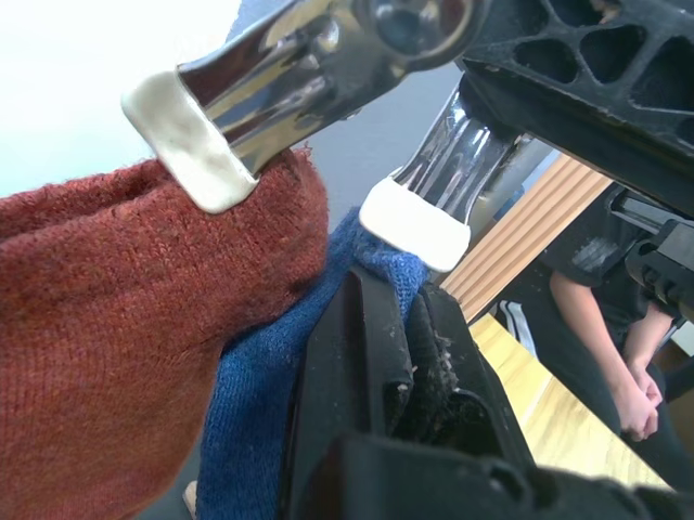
1. I'm wondering how far the surface at (545, 105) is from the silver clip at (418, 217). [inches] Format: JSON
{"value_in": 1.1}
2. I'm wondering how far the blue sock at (255, 424) is from the person at (613, 314). [inches] Format: JSON
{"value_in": 43.7}
3. I'm wondering how far the surface at (53, 399) is from the surface at (311, 340). [inches] Format: JSON
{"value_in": 1.7}
4. I'm wondering how far the surface at (43, 308) is from the surface at (398, 281). [inches] Format: JSON
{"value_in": 2.3}
5. I'm wondering how far the surface at (641, 347) is from the surface at (638, 39). [inches] Format: JSON
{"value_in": 45.1}
6. What's the z-distance of the silver clip at (418, 217) from the camera in inches? Format: JSON
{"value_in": 3.3}
7. Does the person at (613, 314) lie beyond 25 inches of the camera? Format: JSON
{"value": true}
